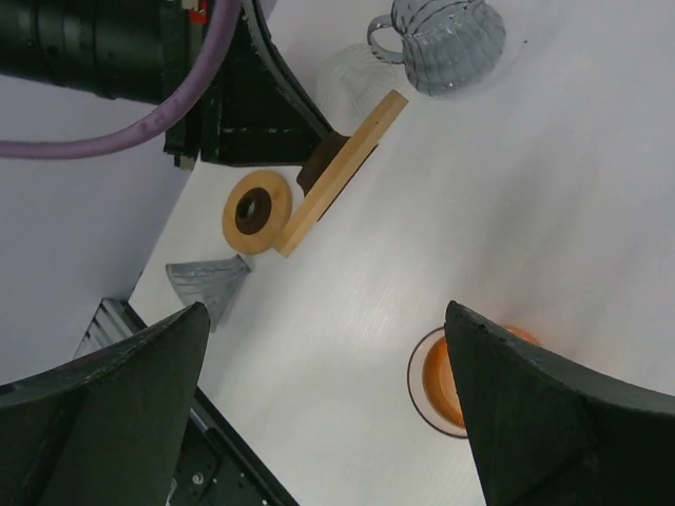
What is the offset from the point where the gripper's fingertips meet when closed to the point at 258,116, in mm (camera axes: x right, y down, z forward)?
(-41, -100, 85)

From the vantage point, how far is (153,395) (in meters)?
0.100

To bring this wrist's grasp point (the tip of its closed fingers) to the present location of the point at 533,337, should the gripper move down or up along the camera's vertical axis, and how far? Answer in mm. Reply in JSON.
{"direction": "down", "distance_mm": 51}

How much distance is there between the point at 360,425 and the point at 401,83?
0.394 metres

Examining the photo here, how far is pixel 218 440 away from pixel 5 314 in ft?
1.370

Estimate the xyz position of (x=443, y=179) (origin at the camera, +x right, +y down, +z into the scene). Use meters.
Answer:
(0.113, -0.082, 0.439)

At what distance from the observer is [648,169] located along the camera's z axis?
340mm

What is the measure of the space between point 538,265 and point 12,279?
0.734m

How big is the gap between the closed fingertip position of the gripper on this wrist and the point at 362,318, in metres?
0.313

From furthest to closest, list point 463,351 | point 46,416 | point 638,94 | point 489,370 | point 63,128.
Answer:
point 63,128 > point 638,94 > point 463,351 > point 489,370 > point 46,416

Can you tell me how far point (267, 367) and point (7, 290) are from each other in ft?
1.478

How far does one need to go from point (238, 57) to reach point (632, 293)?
0.337 meters

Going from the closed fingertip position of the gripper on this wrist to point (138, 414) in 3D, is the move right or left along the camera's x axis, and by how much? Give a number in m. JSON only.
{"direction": "left", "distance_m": 0.042}

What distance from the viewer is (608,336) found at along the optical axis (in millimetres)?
331

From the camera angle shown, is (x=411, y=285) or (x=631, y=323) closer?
(x=631, y=323)

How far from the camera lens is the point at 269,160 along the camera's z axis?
0.254m

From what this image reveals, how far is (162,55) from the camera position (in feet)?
0.610

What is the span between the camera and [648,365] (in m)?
0.313

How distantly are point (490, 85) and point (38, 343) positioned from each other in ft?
2.620

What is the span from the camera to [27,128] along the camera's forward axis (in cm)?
56.5

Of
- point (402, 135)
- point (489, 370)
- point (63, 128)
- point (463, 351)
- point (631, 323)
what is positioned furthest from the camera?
point (63, 128)

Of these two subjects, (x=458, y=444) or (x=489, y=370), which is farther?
(x=458, y=444)

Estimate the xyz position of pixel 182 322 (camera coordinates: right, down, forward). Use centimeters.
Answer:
(-4.5, 1.9, 12.1)

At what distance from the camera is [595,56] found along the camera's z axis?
1.252ft

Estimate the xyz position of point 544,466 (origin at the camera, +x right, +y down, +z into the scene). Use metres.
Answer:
(0.040, 0.041, 0.079)

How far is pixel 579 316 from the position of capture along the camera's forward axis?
34.5 centimetres

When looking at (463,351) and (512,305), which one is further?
(512,305)
